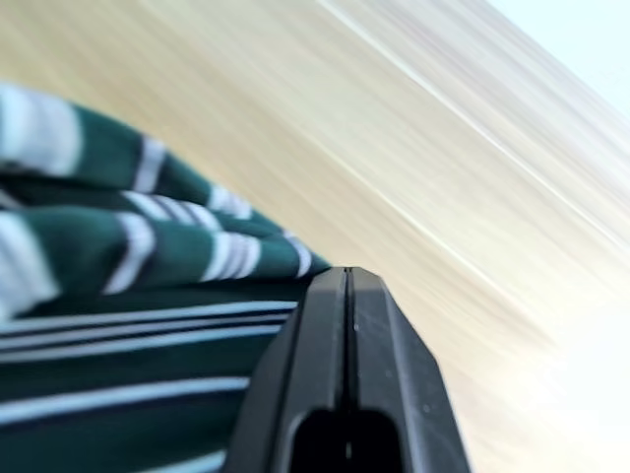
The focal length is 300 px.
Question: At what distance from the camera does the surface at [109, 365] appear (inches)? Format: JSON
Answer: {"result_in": 2.7}

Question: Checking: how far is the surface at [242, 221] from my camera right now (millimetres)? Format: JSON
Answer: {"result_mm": 109}

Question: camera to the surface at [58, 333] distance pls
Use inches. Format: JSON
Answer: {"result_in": 2.7}

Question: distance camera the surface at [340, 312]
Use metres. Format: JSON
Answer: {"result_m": 0.064}

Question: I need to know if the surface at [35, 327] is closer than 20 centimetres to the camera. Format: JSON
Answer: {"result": true}

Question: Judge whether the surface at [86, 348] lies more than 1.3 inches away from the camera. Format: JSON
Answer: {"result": true}

